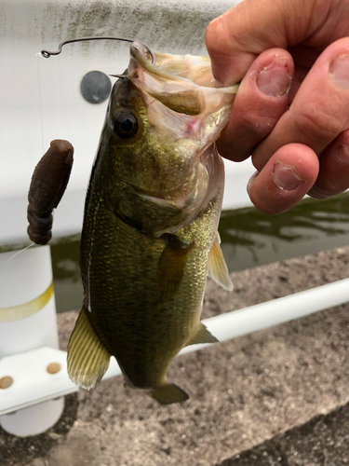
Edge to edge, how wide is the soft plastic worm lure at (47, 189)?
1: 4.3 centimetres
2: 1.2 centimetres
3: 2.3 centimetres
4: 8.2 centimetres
2
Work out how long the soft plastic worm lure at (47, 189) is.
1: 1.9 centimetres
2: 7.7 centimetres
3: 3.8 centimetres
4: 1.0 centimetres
3
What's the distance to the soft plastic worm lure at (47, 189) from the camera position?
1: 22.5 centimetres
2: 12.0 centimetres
1
